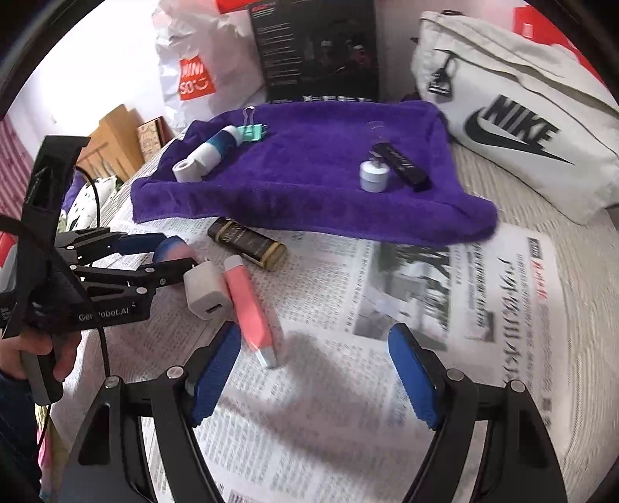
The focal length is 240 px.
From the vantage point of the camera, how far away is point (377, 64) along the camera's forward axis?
26.3cm

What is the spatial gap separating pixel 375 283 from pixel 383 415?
8.5 cm

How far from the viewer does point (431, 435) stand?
0.301 ft

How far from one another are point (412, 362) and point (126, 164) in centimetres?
104.3

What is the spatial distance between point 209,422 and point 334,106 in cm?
36.5

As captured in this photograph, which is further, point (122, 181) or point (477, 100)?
point (122, 181)

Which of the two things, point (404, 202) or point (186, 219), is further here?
point (186, 219)

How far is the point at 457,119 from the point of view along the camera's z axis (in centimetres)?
21.6

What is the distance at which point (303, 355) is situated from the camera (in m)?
0.13

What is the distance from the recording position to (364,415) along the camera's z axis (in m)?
0.11

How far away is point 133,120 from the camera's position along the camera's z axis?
57.1 centimetres

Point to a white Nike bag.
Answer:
(511,116)

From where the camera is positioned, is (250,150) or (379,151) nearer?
(379,151)

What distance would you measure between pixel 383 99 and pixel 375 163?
28.5 cm

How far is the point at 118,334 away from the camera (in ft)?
0.49

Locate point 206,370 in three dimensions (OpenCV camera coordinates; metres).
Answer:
(-0.039, 0.039, 0.073)

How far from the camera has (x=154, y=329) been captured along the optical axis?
0.15 meters

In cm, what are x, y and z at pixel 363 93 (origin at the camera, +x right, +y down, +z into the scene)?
(8.1, -28.2, 31.6)
